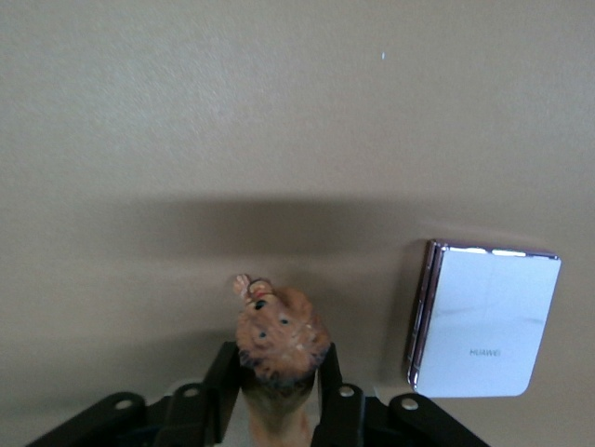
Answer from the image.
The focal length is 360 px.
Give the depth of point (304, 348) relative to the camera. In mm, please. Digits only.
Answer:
130
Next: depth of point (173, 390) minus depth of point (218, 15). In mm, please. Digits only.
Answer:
32
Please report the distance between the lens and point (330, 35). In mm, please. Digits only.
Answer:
167
